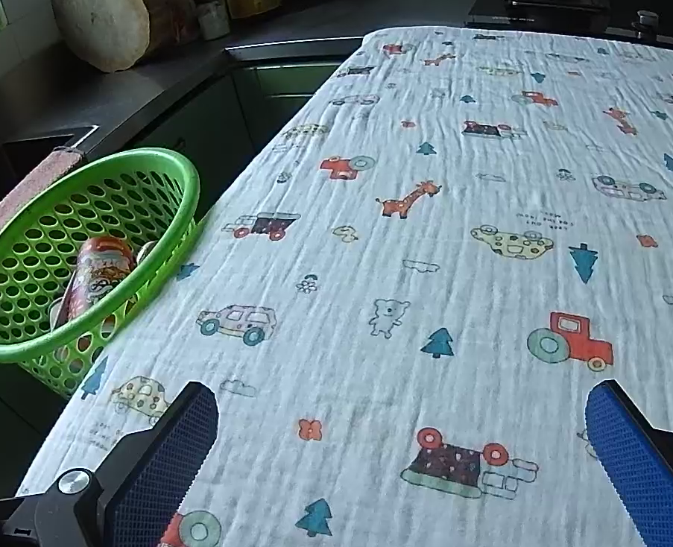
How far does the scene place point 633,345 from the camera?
0.653 ft

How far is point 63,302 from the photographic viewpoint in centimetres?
38.3

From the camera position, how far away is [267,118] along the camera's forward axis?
2.825 ft

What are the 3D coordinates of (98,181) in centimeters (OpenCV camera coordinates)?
(-27.1, -9.9, 46.2)

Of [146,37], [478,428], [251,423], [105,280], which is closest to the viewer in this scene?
[478,428]

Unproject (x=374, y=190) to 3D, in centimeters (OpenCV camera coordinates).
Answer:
(2.8, -6.1, 33.4)

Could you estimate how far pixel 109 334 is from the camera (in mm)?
289

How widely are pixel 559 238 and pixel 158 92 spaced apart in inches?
26.07

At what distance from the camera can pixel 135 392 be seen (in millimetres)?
246

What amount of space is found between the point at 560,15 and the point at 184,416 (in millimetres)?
866

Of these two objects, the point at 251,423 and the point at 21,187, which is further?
the point at 21,187

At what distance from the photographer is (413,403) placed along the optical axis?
21.1 cm

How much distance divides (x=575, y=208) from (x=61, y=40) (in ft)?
3.88

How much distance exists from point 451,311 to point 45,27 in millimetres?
1162

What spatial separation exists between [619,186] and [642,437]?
273 mm

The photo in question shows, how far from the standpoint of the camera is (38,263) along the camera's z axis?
1.462 ft

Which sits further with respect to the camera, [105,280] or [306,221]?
[105,280]

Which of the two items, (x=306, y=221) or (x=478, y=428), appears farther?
(x=306, y=221)

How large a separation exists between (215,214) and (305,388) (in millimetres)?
183

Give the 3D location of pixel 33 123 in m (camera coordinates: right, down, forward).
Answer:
(-0.655, -0.302, 0.779)

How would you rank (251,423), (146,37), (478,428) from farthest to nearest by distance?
(146,37) > (251,423) > (478,428)

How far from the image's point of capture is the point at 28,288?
431 mm

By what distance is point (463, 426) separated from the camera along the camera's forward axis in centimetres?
19.6
